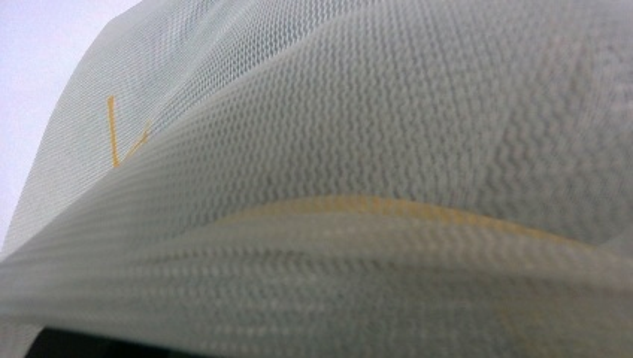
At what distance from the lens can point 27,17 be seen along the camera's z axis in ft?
0.754

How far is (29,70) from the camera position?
0.203m

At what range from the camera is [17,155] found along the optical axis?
0.167m

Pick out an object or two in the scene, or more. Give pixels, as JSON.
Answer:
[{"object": "mesh bag", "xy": [373, 149]}]

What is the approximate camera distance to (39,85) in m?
0.197
